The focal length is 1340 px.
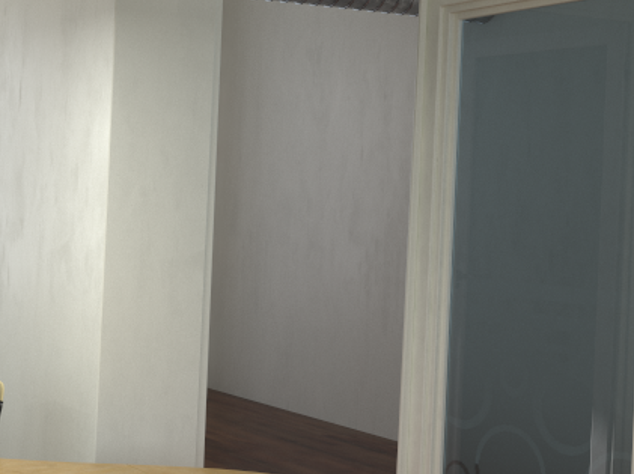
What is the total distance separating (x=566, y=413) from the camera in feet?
21.7

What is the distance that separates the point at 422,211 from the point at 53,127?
193 cm

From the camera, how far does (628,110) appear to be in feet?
21.0

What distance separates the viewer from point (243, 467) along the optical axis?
1013 centimetres

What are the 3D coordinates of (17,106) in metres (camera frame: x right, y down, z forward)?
(-1.59, -0.72, 7.25)

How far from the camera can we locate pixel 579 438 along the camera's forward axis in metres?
6.56

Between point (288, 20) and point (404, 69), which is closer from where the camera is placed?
point (404, 69)

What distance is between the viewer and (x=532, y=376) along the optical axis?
22.3 ft

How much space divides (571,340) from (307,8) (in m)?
7.33

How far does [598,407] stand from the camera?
6478mm

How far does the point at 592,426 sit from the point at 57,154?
2.73 m

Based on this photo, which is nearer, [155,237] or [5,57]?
[155,237]

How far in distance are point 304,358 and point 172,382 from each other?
670 cm

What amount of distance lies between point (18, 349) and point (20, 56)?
162cm

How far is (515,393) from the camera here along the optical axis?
22.6 ft

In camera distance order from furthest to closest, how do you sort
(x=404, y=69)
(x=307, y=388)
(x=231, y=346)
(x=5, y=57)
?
1. (x=231, y=346)
2. (x=307, y=388)
3. (x=404, y=69)
4. (x=5, y=57)

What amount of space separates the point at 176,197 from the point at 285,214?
7.03 meters

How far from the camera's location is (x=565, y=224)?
6657 millimetres

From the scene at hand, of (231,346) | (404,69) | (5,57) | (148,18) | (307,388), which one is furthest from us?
(231,346)

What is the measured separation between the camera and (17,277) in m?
7.16

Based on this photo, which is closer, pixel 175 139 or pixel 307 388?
pixel 175 139

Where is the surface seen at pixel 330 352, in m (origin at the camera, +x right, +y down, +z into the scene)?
(0.10, 1.06, 12.89)

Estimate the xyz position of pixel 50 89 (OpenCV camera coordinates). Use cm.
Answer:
(-134, -77, 689)
